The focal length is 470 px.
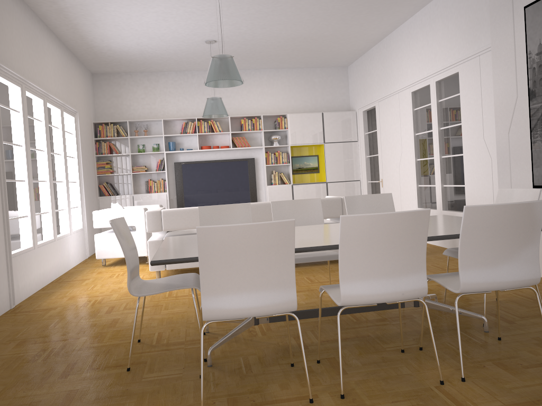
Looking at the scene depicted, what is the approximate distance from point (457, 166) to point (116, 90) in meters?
6.73

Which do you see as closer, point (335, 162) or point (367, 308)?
point (367, 308)

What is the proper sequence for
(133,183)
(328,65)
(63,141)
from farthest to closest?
(328,65) → (133,183) → (63,141)

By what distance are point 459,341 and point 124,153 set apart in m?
8.20

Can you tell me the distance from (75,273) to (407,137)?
215 inches

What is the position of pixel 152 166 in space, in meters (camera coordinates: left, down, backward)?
(2.42, -0.55, -9.59)

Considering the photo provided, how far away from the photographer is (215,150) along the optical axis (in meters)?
9.69

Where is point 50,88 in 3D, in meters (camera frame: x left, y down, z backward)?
(3.08, -1.46, -6.53)

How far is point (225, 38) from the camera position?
7704mm

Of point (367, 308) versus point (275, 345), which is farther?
point (367, 308)

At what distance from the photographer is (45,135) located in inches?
245

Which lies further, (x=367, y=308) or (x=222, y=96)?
(x=222, y=96)

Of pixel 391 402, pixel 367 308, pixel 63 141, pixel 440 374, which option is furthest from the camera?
pixel 63 141

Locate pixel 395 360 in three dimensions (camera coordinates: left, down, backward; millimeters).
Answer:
(-739, 1000, -2795)

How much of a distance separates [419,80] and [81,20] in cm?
493

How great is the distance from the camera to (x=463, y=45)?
592 centimetres

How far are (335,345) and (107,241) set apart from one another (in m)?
4.72

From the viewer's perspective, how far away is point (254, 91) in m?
9.98

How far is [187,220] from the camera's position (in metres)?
5.66

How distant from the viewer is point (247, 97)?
996 centimetres

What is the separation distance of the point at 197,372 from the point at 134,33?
19.2 feet

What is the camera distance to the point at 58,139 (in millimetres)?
6947

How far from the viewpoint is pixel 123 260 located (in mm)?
7424
